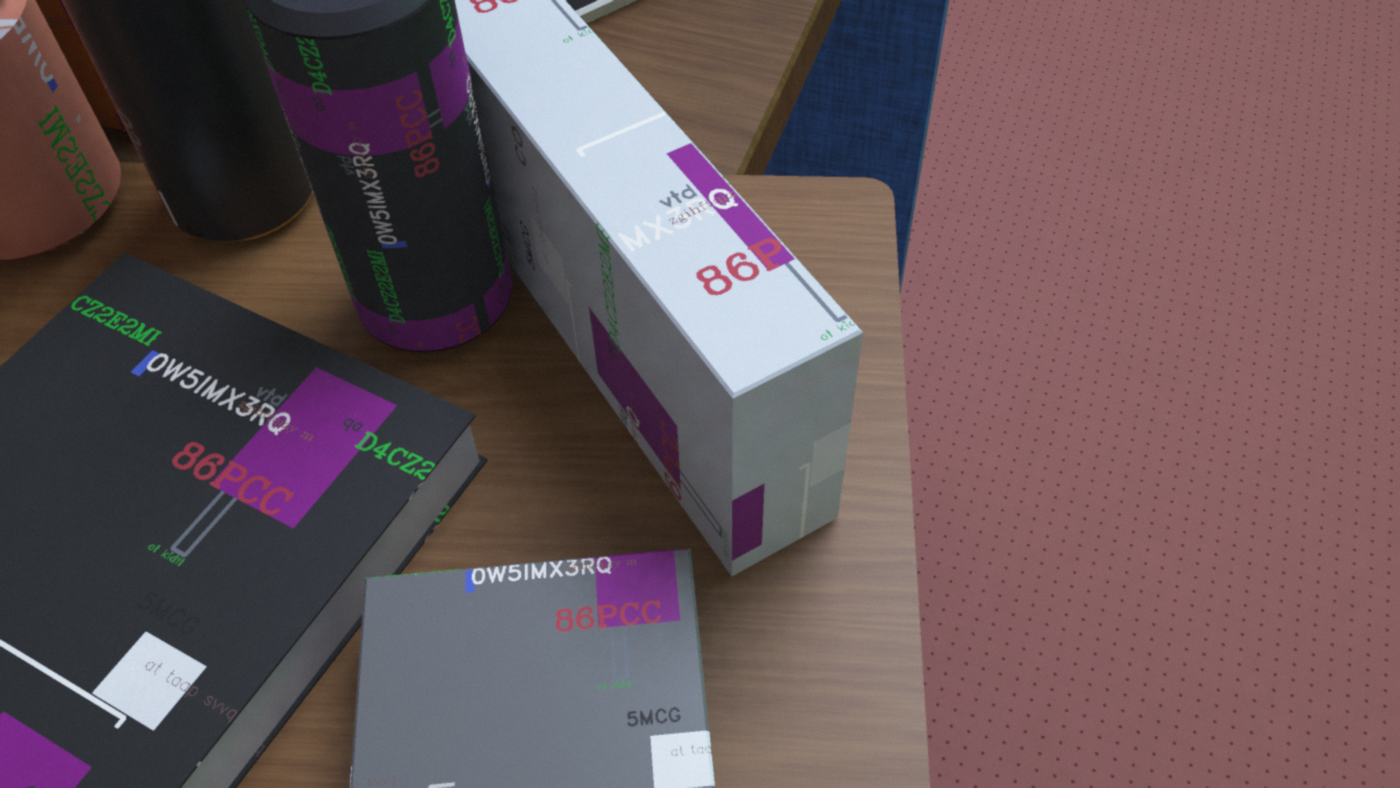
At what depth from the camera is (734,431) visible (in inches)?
12.16

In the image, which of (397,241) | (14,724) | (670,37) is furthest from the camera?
(670,37)

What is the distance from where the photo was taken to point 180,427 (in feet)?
1.226

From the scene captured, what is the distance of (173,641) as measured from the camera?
1.091 ft

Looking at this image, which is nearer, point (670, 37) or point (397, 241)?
point (397, 241)

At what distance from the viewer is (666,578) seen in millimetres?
338

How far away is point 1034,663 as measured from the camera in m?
1.232

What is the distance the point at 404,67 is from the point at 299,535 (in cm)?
13.1

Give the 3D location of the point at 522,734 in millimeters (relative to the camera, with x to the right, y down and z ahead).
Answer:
(-44, 84, 313)

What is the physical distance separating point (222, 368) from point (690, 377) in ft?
0.520

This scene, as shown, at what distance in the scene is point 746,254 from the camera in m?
0.324

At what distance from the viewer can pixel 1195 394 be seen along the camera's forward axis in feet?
4.660

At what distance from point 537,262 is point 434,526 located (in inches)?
3.57

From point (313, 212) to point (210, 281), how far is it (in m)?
0.045

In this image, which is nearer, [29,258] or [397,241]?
[397,241]

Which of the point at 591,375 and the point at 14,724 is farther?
the point at 591,375

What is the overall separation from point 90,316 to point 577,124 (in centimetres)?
17.2

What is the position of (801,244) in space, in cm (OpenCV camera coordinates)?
(3.6, -5.3, 44.6)

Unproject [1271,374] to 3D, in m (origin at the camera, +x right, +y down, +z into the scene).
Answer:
(0.648, -0.022, 1.435)

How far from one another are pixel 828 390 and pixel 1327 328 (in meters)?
1.350

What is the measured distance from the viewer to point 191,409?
0.377 m

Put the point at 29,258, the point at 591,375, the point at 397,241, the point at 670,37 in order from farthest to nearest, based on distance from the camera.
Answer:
the point at 670,37 > the point at 29,258 > the point at 591,375 > the point at 397,241

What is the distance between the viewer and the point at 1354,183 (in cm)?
161.4
